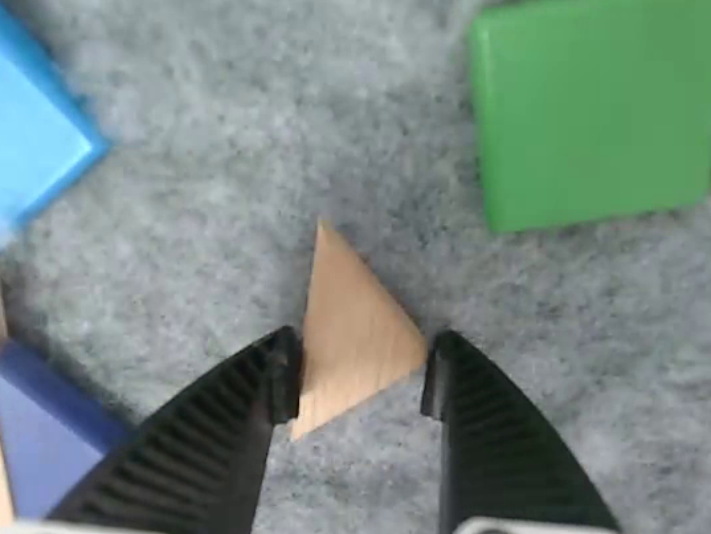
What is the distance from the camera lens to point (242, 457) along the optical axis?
0.092 metres

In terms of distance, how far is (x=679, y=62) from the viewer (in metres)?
0.085

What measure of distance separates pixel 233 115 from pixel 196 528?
61mm

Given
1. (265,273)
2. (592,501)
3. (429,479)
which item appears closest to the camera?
(592,501)

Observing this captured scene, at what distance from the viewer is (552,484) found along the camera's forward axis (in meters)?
0.086

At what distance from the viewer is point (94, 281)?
4.40 inches

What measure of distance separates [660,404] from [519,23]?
8.2cm

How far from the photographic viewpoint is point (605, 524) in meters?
0.080

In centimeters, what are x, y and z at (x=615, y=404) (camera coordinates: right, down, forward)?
(5.2, 2.7, 12.4)

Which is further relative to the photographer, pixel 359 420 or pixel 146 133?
pixel 359 420

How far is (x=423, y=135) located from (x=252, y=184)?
3.0 centimetres

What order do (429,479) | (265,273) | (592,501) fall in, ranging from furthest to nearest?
(429,479), (265,273), (592,501)

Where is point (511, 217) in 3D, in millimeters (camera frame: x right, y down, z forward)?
(25, -8, 97)

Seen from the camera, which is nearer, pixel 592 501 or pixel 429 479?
pixel 592 501

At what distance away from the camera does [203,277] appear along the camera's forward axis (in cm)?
11.1

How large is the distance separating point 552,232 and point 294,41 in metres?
0.055

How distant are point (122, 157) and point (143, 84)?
0.044 ft

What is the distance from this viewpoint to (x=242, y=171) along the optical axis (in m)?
0.101

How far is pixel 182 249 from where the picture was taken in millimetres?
108

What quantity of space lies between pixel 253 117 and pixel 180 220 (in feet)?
0.077

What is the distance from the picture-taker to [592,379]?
4.79 inches

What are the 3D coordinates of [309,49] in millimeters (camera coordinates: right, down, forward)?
(-7, -34, 92)
